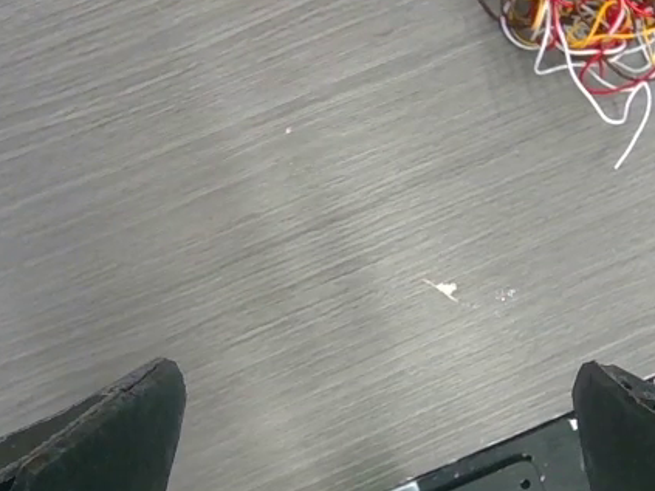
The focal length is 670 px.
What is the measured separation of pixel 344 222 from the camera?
387 mm

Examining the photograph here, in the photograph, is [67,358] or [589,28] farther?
[67,358]

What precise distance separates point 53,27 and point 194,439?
9.43 inches

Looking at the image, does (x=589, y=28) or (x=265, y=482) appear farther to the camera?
(x=265, y=482)

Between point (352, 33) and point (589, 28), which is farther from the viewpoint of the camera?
point (352, 33)

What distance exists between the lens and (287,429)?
39.3cm

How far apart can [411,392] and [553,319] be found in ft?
0.316

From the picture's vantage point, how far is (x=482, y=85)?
383mm

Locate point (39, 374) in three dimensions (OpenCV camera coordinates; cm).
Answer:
(-16.1, 7.3, 39.3)

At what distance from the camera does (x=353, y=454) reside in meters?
0.394

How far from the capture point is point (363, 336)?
39.1 cm

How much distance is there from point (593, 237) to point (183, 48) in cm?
25.7

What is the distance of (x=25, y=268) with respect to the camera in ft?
1.278

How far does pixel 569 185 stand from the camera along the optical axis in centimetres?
38.5

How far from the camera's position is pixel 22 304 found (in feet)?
1.282

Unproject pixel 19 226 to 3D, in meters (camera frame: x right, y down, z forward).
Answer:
(-0.168, -0.009, 0.388)

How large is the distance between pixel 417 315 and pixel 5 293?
0.231 metres

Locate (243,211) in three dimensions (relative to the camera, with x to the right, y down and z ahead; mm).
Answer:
(-46, -19, 387)

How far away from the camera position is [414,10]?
1.249 ft

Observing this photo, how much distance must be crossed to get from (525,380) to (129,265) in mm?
240

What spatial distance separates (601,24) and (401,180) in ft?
0.437
